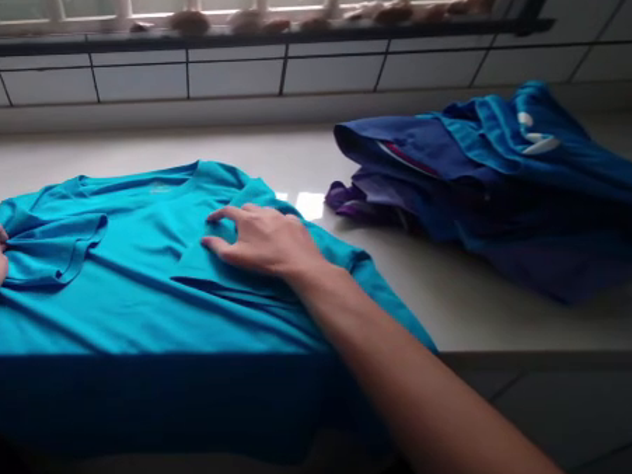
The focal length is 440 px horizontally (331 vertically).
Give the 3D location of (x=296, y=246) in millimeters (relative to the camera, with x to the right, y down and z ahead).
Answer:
(-19, 10, 420)

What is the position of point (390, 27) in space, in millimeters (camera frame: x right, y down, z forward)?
(105, -398, 667)

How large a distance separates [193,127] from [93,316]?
1.662 ft

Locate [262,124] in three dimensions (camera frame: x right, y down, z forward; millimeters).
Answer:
(-87, -259, 763)

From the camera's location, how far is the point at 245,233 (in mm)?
425

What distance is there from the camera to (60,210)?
45.3 cm

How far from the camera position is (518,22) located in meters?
0.71

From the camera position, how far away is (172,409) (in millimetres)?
446

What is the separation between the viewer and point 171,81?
0.64 m

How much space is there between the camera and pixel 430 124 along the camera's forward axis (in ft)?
1.69

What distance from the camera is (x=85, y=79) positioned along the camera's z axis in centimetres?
59.2

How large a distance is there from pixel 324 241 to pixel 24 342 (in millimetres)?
301

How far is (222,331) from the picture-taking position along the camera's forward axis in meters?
0.37

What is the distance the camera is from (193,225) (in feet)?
1.57
